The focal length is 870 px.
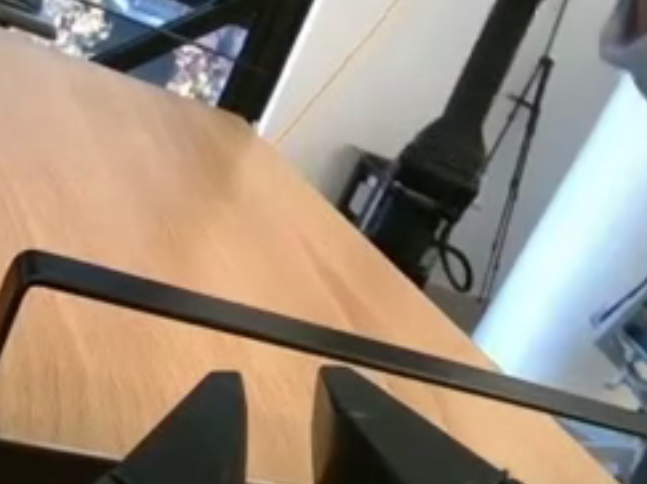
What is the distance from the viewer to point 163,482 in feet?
0.235

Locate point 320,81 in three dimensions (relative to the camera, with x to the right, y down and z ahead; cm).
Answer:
(-2.1, -50.2, 273.6)

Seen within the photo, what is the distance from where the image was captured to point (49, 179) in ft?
0.943

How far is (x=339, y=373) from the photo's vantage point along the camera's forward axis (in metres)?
0.106

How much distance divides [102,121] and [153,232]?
0.128 metres

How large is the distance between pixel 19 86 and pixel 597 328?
9.120 feet

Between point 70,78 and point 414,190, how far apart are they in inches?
19.90

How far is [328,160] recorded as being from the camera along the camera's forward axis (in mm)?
2830

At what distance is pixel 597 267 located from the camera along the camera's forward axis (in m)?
2.960

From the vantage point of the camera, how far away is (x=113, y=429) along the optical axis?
16.6 centimetres

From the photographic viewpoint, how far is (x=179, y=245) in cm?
28.5

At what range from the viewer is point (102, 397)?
0.175 metres

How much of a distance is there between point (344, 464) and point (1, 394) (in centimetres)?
9.5

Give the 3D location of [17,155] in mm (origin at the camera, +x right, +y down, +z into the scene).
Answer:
(-110, -31, 297)

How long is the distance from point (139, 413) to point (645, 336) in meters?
2.886

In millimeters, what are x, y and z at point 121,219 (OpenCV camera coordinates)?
(-69, -8, 284)

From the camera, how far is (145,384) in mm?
186
